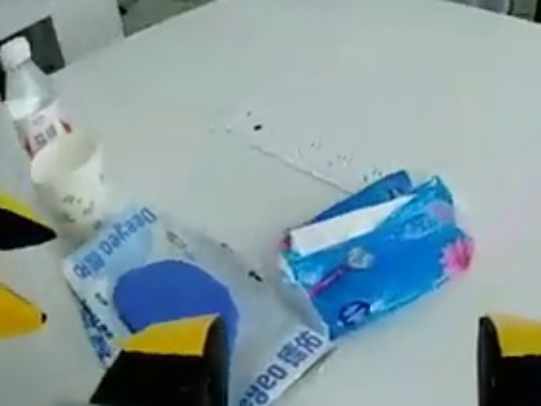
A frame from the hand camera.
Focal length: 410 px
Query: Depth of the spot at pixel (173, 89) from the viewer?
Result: 581 mm
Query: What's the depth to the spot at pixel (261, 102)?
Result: 520 mm
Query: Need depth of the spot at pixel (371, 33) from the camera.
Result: 659 mm
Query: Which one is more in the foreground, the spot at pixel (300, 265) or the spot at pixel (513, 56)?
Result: the spot at pixel (300, 265)
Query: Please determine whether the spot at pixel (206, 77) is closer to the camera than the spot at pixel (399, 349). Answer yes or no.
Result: no
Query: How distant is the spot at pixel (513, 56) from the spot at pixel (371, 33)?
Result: 255 mm
